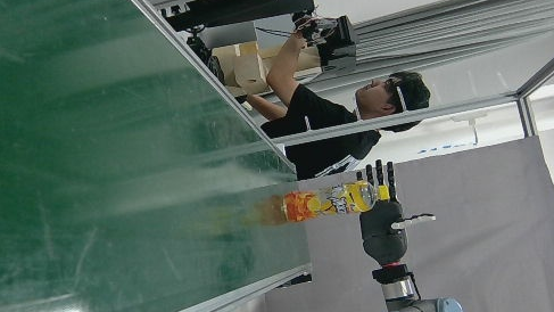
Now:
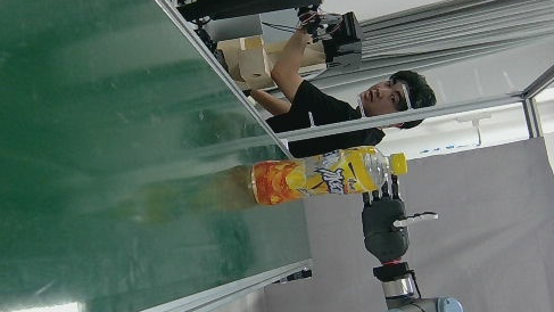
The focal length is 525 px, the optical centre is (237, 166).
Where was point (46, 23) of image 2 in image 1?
[42, 37]
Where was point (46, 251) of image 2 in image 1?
[47, 267]
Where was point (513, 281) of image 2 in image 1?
[513, 280]
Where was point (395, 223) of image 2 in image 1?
[393, 226]
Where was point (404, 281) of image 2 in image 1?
[403, 283]
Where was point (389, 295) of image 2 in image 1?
[389, 297]
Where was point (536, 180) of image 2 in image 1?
[533, 179]
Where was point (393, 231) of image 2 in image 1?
[391, 234]
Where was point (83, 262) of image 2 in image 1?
[85, 277]
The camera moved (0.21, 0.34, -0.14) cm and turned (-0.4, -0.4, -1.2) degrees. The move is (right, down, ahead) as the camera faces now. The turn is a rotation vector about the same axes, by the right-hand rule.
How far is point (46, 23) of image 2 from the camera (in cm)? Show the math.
Match in image 1: (42, 37)
Lens distortion: small
Corrected for the turn = (42, 37) rotated by (0.4, 0.4, 1.2) degrees = (49, 29)
Disparity in y = 29 - 23 = 6 px, too small to triangulate
Depth ≈ 27.4 cm
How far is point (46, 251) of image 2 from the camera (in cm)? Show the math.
Match in image 1: (47, 267)
Lens distortion: small
Corrected for the turn = (47, 267) rotated by (0.4, 0.4, 1.2) degrees = (49, 259)
Disparity in y = 259 - 251 = 8 px, too small to triangulate
Depth ≈ 24.0 cm
